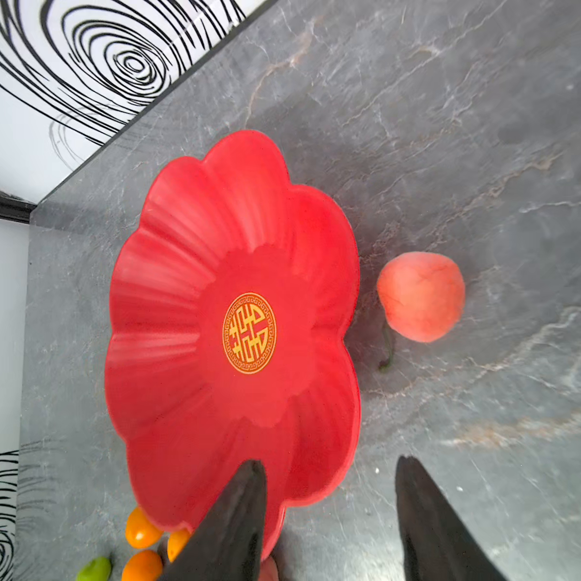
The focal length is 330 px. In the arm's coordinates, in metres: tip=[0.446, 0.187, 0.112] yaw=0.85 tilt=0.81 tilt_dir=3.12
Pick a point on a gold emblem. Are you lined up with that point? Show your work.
Gold emblem: pixel (249, 325)
Where the gripper would land, going straight down: (435, 408)
Error right in the picture ≈ -0.143 m
Error up in the picture ≈ 0.043 m
Picture right, in the arm's axes = (cos(yaw), sin(yaw)) = (cos(0.85), sin(0.85)) = (0.660, 0.751)
Picture up, in the arm's axes = (-sin(yaw), cos(yaw)) = (-0.751, 0.660)
Move = error right × picture right + error up × picture up = -0.143 × (0.660, 0.751) + 0.043 × (-0.751, 0.660) = (-0.127, -0.079) m
Goal = tip + move = (0.446, 0.187) + (-0.127, -0.079) = (0.319, 0.108) m
Distance to move = √((-0.127)² + (-0.079)²) = 0.150 m
Lined up (within 0.02 m)? 0.150 ≥ 0.02, so no
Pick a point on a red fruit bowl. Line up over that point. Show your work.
Red fruit bowl: pixel (233, 382)
Where the gripper would land, going straight down: (435, 408)
Error right in the picture ≈ -0.162 m
Error up in the picture ≈ 0.001 m
Picture right, in the arm's axes = (cos(yaw), sin(yaw)) = (cos(0.85), sin(0.85)) = (0.660, 0.751)
Picture up, in the arm's axes = (-sin(yaw), cos(yaw)) = (-0.751, 0.660)
Move = error right × picture right + error up × picture up = -0.162 × (0.660, 0.751) + 0.001 × (-0.751, 0.660) = (-0.108, -0.121) m
Goal = tip + move = (0.446, 0.187) + (-0.108, -0.121) = (0.338, 0.066) m
Distance to move = √((-0.108)² + (-0.121)²) = 0.162 m
Lined up before the move (within 0.02 m)? 0.162 ≥ 0.02, so no
